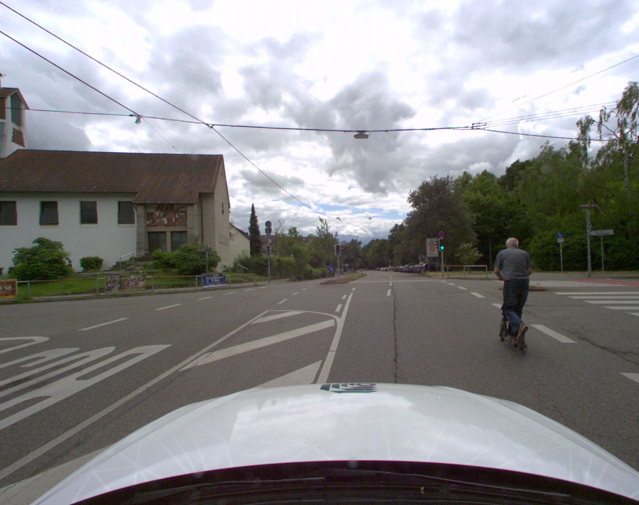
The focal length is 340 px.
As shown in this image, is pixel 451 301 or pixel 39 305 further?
pixel 39 305

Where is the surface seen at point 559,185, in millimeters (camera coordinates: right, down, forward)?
(17882, -4922, 24006)

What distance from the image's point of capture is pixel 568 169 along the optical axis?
2379cm

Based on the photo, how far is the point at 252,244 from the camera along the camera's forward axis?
79.9 m

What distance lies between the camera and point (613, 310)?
8279 millimetres

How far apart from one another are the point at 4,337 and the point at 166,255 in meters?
19.6

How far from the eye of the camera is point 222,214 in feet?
134

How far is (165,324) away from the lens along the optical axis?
29.3 ft

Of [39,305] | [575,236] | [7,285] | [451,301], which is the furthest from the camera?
[575,236]

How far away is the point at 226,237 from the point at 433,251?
25350 mm

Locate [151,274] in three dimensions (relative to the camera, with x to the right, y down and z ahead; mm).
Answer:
(-11270, 1495, 23847)

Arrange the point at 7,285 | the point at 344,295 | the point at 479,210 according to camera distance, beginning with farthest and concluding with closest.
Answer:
the point at 479,210, the point at 7,285, the point at 344,295

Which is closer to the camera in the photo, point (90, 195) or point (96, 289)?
point (96, 289)

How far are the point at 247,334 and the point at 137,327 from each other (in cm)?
327

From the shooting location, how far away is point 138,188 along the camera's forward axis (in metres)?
34.4

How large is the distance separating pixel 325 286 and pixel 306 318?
435 inches

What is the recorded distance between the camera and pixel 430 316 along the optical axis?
809 centimetres

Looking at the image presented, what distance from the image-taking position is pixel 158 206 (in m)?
33.4

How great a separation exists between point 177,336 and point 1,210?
37.4 metres

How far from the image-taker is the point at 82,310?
12.4 m

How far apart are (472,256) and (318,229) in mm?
23343

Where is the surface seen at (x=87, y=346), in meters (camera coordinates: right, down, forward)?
(-4.41, 1.77, 6.84)

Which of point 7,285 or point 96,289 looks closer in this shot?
point 7,285
